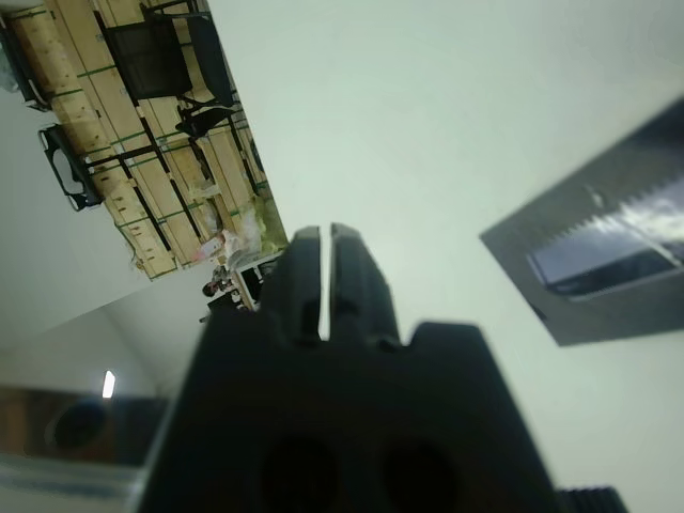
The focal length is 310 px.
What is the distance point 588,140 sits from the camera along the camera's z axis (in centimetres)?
10.8

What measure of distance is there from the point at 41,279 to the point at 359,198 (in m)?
3.458

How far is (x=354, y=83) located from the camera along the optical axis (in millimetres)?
210

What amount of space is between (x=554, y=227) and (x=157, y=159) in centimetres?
296.5

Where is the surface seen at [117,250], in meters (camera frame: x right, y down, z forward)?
(-1.857, -0.063, 2.839)

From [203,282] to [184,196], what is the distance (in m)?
1.274

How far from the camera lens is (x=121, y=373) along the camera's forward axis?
352.0cm

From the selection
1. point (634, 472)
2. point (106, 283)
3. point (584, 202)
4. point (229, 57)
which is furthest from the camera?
point (106, 283)

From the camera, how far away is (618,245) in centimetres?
11.3

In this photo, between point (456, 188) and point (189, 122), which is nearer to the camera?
point (456, 188)

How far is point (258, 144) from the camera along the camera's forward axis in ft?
1.550

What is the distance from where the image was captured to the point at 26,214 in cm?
251.2

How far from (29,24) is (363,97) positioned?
308.1cm

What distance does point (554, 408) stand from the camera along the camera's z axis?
0.172m

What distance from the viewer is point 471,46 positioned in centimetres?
13.1

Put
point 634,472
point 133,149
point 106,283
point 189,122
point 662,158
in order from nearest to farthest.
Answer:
point 662,158
point 634,472
point 189,122
point 133,149
point 106,283

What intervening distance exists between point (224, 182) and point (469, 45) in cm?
263.0

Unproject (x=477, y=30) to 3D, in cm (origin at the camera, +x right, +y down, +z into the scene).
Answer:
(6.2, -9.2, 12.6)

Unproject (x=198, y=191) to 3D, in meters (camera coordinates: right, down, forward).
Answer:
(-1.107, -0.584, 2.797)

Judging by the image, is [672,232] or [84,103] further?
[84,103]

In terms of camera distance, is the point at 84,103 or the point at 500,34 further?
the point at 84,103

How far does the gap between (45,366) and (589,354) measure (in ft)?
14.062

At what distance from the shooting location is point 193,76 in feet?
7.158
